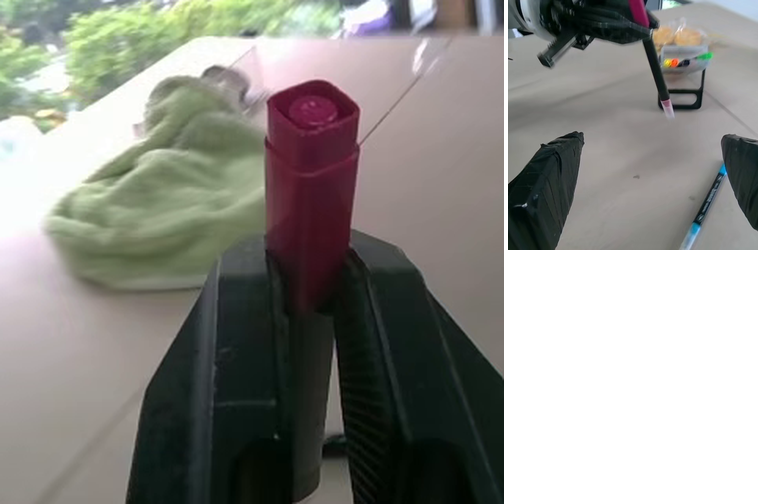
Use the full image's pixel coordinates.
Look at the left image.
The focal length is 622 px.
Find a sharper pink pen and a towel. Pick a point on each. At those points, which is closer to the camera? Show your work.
Sharper pink pen: pixel (311, 171), depth ≈ 7.7 cm
Towel: pixel (168, 189), depth ≈ 41.7 cm
Comparison: 7.7 < 41.7
Closer: sharper pink pen
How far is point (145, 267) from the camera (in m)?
0.395
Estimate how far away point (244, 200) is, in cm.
41.0
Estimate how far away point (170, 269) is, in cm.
38.4
